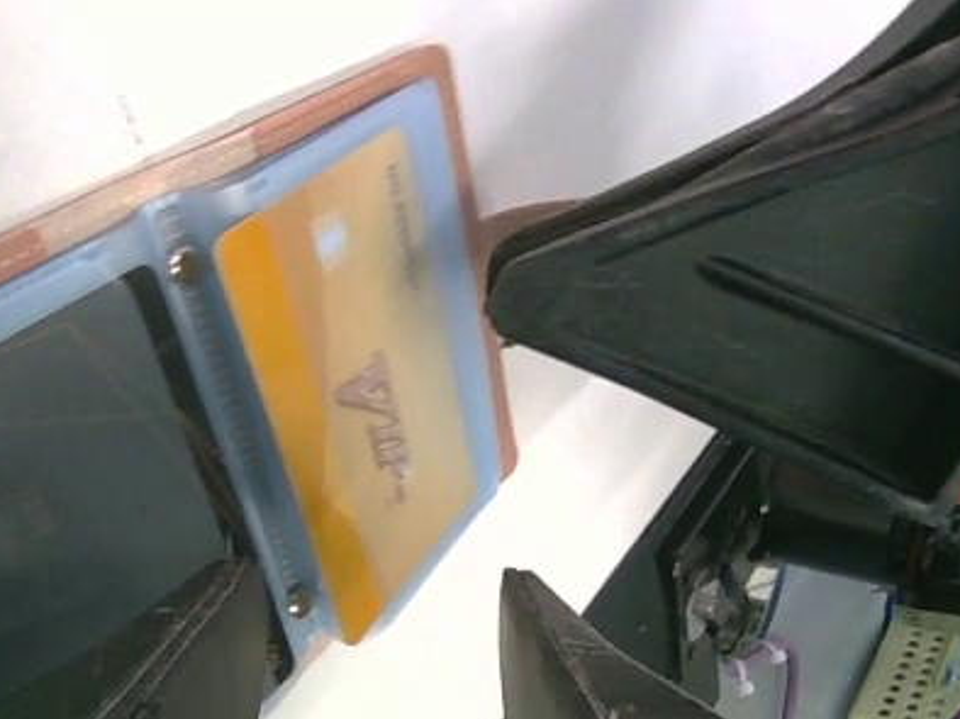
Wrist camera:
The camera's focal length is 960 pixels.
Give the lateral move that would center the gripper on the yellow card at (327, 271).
left by 11 millimeters
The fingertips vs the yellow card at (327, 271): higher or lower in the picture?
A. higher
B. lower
B
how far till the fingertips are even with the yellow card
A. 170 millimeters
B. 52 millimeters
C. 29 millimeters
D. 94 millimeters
B
